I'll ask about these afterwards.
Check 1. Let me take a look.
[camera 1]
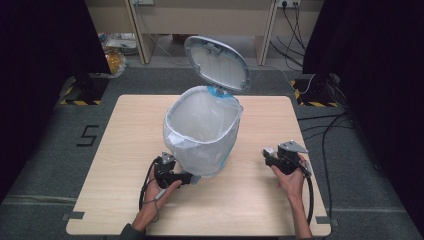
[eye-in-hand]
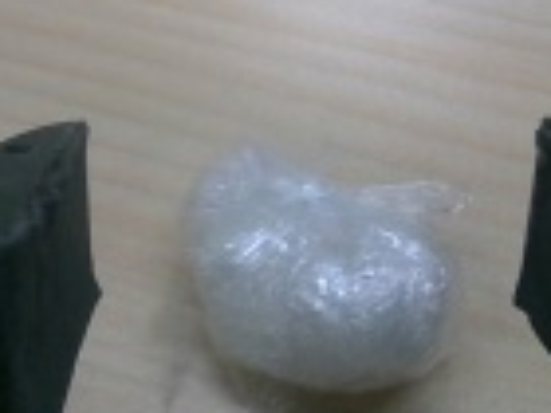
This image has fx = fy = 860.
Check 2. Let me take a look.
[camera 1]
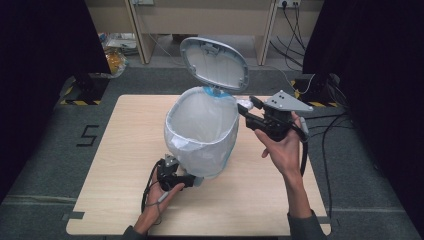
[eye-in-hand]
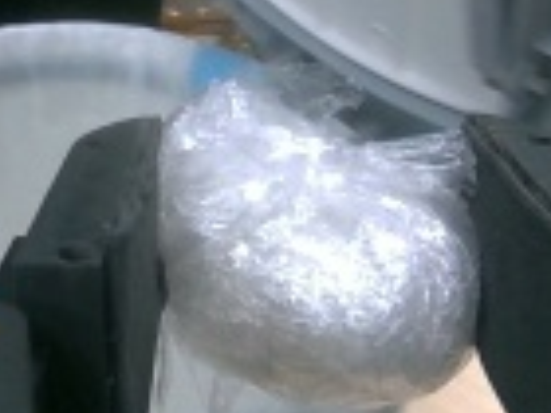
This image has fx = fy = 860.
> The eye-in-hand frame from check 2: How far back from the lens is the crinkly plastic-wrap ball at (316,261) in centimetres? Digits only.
9.4
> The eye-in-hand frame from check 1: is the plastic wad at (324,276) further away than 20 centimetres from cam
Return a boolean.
false
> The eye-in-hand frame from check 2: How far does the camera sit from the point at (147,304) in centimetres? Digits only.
9.1
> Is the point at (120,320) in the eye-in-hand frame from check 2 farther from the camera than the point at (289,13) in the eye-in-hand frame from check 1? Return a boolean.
false
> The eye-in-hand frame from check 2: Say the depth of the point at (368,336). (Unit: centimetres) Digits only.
9.2
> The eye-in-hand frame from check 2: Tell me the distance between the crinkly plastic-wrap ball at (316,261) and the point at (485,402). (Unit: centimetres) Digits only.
42.2
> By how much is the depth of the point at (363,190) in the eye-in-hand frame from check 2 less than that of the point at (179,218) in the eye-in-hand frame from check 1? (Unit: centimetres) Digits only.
5.8
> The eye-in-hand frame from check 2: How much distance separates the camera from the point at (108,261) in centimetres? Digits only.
7.6
